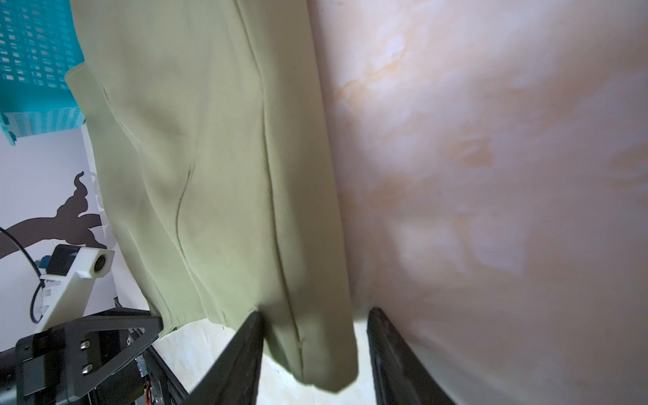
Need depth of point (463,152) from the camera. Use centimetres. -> 7.0 centimetres.
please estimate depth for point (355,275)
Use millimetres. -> 102 millimetres.
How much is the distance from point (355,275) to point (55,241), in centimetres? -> 81.1 centimetres.
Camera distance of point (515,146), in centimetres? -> 6.2 centimetres.
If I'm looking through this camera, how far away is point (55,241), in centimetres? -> 56.1 centimetres.
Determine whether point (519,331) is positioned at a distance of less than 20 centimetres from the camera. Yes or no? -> Yes.
